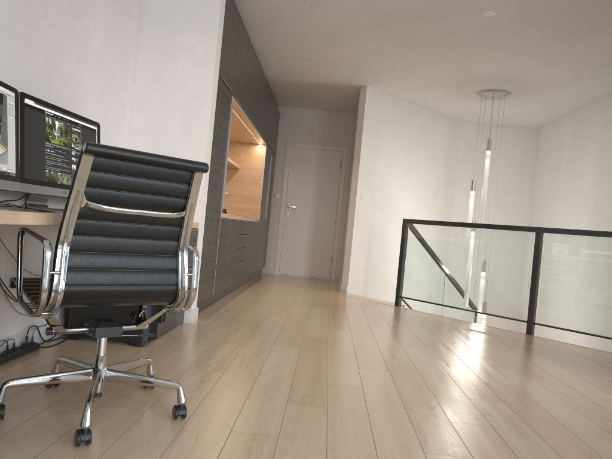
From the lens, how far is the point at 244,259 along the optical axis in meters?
6.30

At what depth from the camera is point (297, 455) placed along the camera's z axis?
1.83 meters

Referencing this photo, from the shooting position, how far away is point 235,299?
5.35 m

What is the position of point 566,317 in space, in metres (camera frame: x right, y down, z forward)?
(2.31, 0.77, 4.69)

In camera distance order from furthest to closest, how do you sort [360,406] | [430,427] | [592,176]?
1. [592,176]
2. [360,406]
3. [430,427]

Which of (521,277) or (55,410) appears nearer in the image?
(55,410)

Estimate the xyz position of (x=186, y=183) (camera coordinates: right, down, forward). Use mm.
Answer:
(-454, -173, 2008)

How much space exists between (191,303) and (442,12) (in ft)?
11.6

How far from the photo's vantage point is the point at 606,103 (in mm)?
6298

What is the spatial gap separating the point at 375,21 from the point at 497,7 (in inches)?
41.3

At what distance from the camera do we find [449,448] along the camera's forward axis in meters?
2.02

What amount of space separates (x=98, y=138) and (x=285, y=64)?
361cm

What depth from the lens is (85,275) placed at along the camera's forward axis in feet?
6.04

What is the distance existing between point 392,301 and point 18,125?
5898 millimetres

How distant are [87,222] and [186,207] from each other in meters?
0.37

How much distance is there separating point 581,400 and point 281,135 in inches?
253

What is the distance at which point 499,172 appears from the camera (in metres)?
8.36

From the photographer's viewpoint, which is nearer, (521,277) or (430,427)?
(430,427)

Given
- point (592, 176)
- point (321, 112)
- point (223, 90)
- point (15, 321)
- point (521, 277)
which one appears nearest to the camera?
point (15, 321)

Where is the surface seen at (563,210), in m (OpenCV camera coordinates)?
(3.49, -0.26, 7.19)

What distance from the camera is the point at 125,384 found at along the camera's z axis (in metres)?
2.40

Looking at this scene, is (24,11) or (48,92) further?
(48,92)

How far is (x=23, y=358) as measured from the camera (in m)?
2.65
